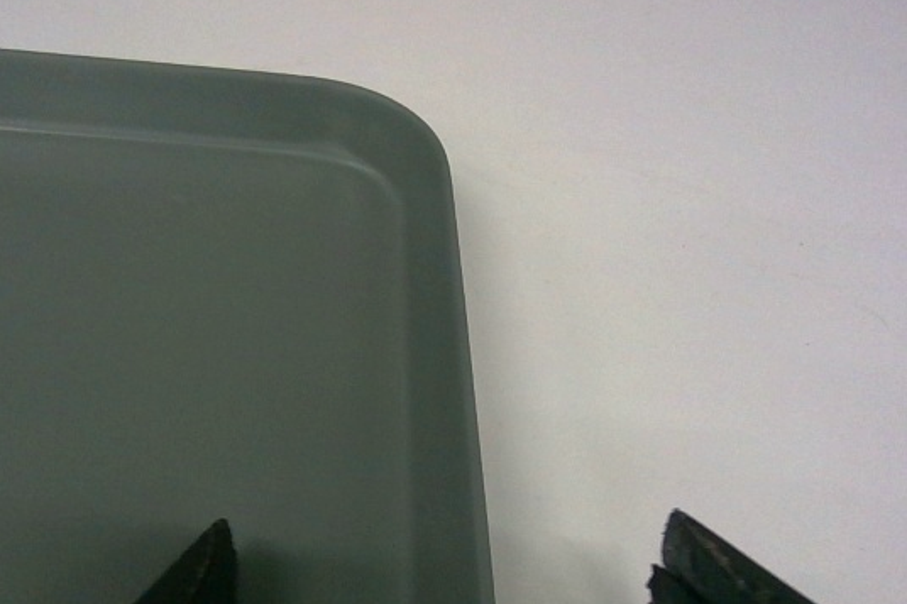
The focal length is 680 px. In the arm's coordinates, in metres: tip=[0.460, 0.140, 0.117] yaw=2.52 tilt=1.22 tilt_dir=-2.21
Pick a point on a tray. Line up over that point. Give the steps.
Tray: at (146, 302)
Where the gripper would land: (434, 557)
Error right in the image ≈ -0.057 m
Error up in the image ≈ 0.052 m
Image right, in the arm's axes = (cos(yaw), sin(yaw)) = (cos(2.52), sin(2.52)) = (-0.813, 0.582)
Image up, in the arm's axes = (-sin(yaw), cos(yaw)) = (-0.582, -0.813)
Move = error right × image right + error up × image up = -0.057 × (-0.813, 0.582) + 0.052 × (-0.582, -0.813) = (0.016, -0.075) m
Goal = tip + move = (0.460, 0.140) + (0.016, -0.075) = (0.476, 0.065) m
Length of the move = √(0.016² + (-0.075)²) = 0.077 m
Lined up before moving (within 0.02 m)? 0.077 ≥ 0.02, so no
